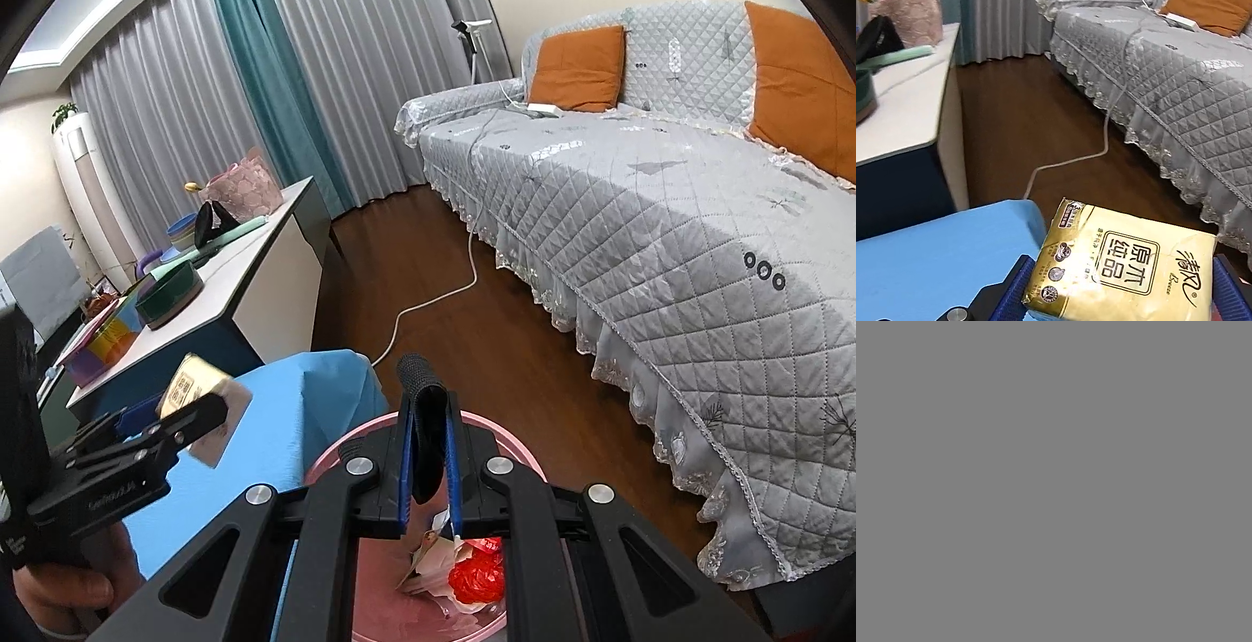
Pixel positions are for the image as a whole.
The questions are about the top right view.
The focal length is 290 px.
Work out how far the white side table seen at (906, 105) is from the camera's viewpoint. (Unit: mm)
367 mm
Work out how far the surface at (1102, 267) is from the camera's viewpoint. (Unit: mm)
98 mm
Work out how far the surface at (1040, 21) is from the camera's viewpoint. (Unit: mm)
1940 mm
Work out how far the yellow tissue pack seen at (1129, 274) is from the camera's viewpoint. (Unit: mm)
95 mm
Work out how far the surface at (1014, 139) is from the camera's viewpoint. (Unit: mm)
1093 mm
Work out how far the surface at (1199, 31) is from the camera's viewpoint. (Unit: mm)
956 mm
